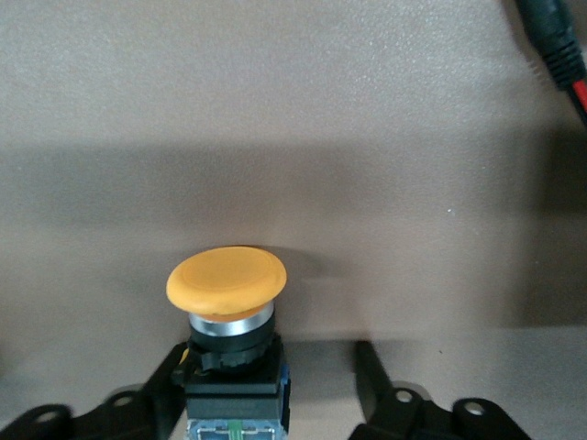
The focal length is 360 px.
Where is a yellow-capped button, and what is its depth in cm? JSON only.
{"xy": [223, 281], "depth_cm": 11.4}
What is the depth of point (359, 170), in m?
0.125
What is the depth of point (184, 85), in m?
0.118
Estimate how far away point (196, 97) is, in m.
0.119
